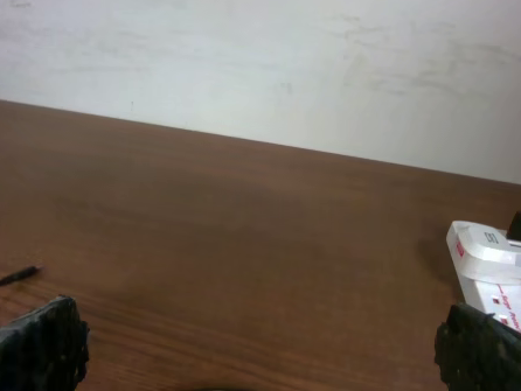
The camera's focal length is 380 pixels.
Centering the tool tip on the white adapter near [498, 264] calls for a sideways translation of 0.200m right.
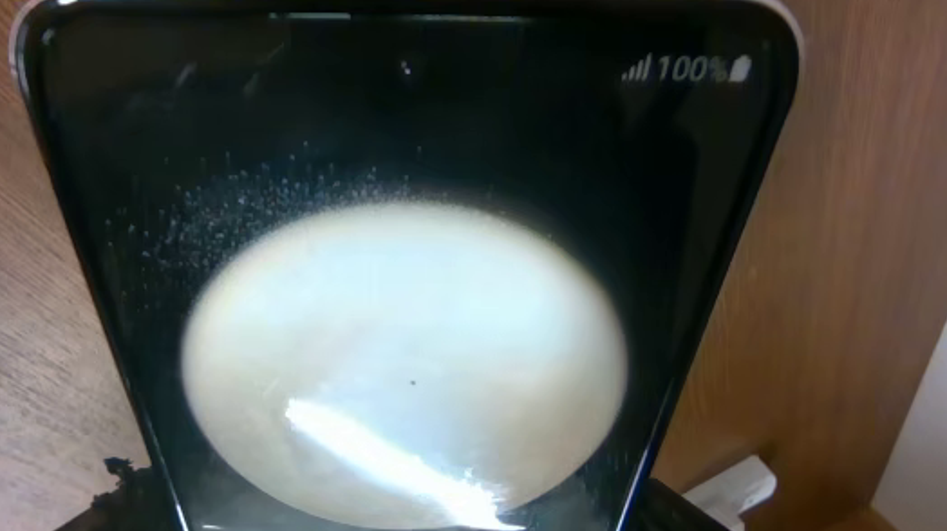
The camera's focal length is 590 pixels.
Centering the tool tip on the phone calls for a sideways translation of 0.016m right.
